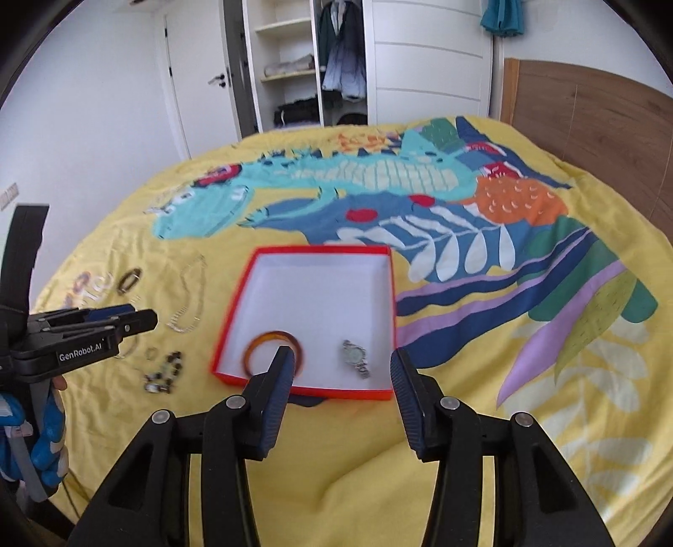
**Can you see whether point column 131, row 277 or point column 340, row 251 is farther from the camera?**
point column 131, row 277

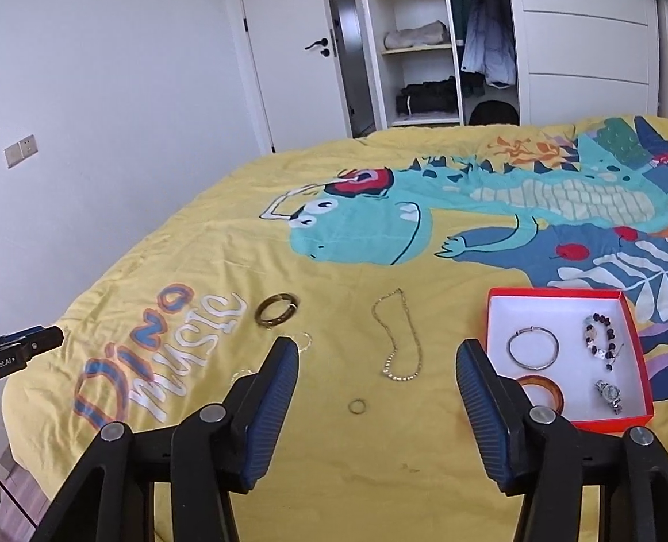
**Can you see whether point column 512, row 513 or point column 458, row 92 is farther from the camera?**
point column 458, row 92

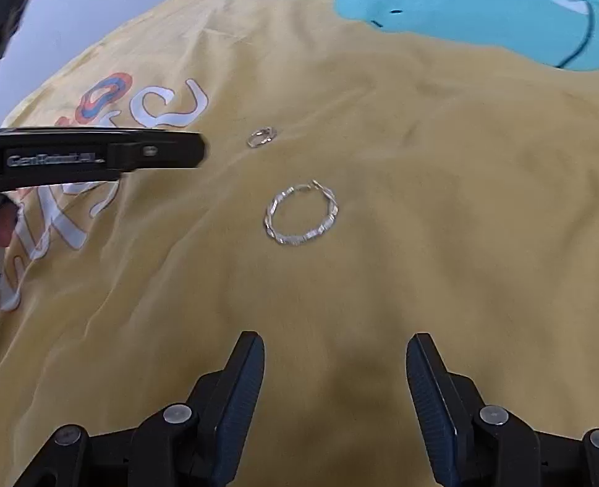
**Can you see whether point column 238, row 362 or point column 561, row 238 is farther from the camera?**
point column 561, row 238

